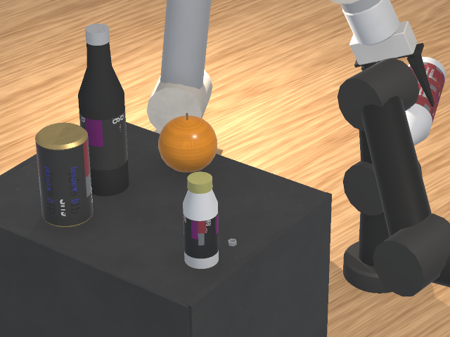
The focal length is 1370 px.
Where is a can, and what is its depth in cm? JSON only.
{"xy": [64, 174], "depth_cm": 171.3}
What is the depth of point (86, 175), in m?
1.735
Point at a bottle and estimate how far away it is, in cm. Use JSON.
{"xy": [103, 116], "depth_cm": 176.3}
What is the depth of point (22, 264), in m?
1.766
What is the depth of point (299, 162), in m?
2.379
